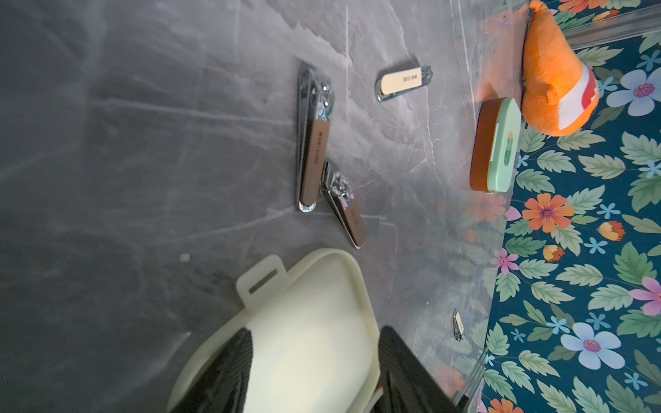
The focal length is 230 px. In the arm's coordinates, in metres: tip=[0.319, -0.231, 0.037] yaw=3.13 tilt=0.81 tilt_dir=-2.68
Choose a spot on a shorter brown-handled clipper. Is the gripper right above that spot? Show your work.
Shorter brown-handled clipper: pixel (344, 208)
Spot straight below the gripper: (283, 312)
Offset right in the image ≈ 0.033 m
Offset up in the image ≈ 0.046 m
Image right, in the arm's axes = (cos(yaw), sin(yaw)) = (cos(3.13), sin(3.13)) = (-1.000, 0.012)
Image up, in the arm's axes = (-sin(yaw), cos(yaw)) = (-0.012, -1.000)
Move = offset right × image right + offset up × image up = 0.033 × (-1.000, 0.012) + 0.046 × (-0.012, -1.000) = (-0.034, -0.046) m
New position = tip + move = (0.319, -0.231) + (-0.034, -0.046) = (0.285, -0.277) m
Distance to move = √((-0.034)² + (-0.046)²) = 0.057 m
Lined up (within 0.02 m)? 0.057 ≥ 0.02, so no
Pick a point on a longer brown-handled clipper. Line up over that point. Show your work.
Longer brown-handled clipper: pixel (312, 142)
Spot straight below the gripper: (283, 312)
Offset right in the image ≈ 0.011 m
Offset up in the image ≈ 0.076 m
Image right, in the arm's axes = (cos(yaw), sin(yaw)) = (cos(3.13), sin(3.13)) = (-1.000, 0.012)
Image up, in the arm's axes = (-sin(yaw), cos(yaw)) = (-0.012, -1.000)
Move = offset right × image right + offset up × image up = 0.011 × (-1.000, 0.012) + 0.076 × (-0.012, -1.000) = (-0.012, -0.076) m
New position = tip + move = (0.319, -0.231) + (-0.012, -0.076) = (0.307, -0.307) m
Distance to move = √((-0.012)² + (-0.076)²) = 0.077 m
Already lined up (within 0.02 m)? 0.077 ≥ 0.02, so no
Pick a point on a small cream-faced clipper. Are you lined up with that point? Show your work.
Small cream-faced clipper: pixel (403, 82)
Spot straight below the gripper: (283, 312)
Offset right in the image ≈ 0.090 m
Offset up in the image ≈ 0.119 m
Image right, in the arm's axes = (cos(yaw), sin(yaw)) = (cos(3.13), sin(3.13)) = (-1.000, 0.012)
Image up, in the arm's axes = (-sin(yaw), cos(yaw)) = (-0.012, -1.000)
Move = offset right × image right + offset up × image up = 0.090 × (-1.000, 0.012) + 0.119 × (-0.012, -1.000) = (-0.091, -0.118) m
New position = tip + move = (0.319, -0.231) + (-0.091, -0.118) = (0.228, -0.349) m
Distance to move = √((-0.091)² + (-0.118)²) = 0.149 m
Lined up (within 0.02 m)? 0.149 ≥ 0.02, so no
